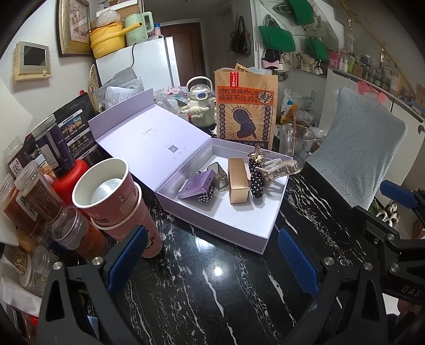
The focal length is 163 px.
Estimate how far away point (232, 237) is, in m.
0.26
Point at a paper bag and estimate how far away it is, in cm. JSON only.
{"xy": [246, 111], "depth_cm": 37.2}
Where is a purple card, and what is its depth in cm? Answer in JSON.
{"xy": [197, 184], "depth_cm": 31.0}
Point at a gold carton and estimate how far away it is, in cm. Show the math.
Pixel: (238, 180)
Edges: (228, 181), (248, 179)
Size in pixels = √((248 - 228)² + (181 - 179)²) = 20 px
Physical size ≈ 3.9 cm
Distance = focal length · physical size / size in pixels = 163 · 3.9 / 20 = 31.8 cm
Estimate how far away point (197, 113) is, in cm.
54.1
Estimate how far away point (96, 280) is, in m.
0.05
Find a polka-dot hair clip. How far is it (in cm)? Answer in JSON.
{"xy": [256, 180], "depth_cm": 32.3}
